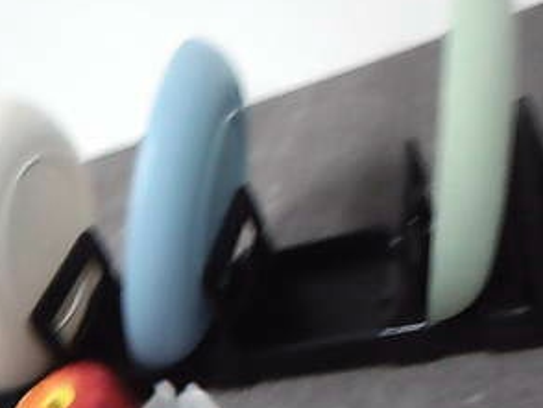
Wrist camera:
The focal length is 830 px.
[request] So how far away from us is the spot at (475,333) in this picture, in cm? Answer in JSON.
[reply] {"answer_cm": 43.0}
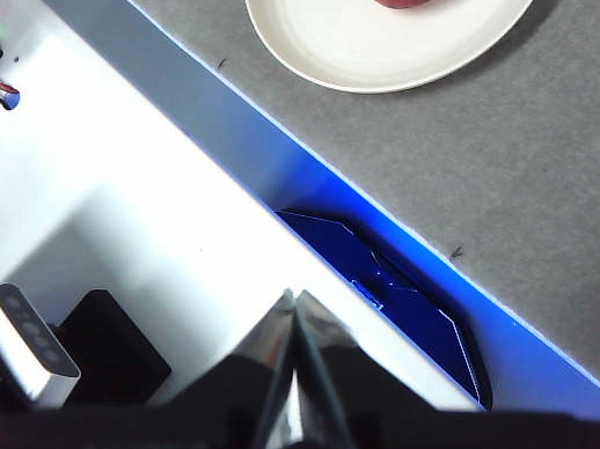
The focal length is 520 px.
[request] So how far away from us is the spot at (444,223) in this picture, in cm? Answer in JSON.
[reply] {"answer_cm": 32.1}
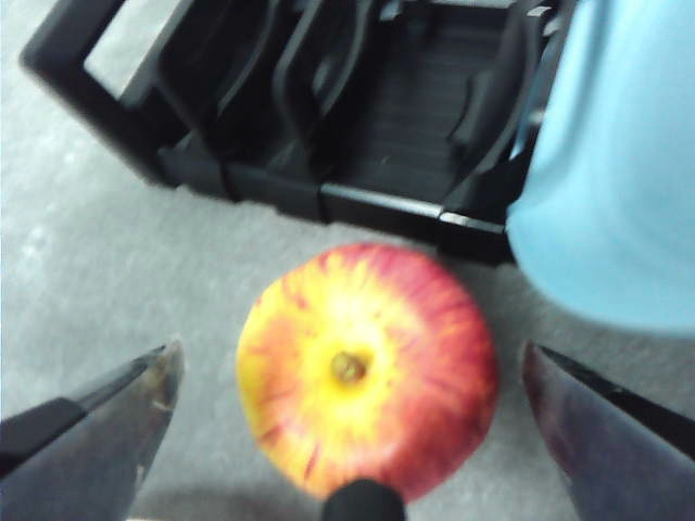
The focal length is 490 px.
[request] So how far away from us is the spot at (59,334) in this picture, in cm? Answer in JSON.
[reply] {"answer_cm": 21.2}
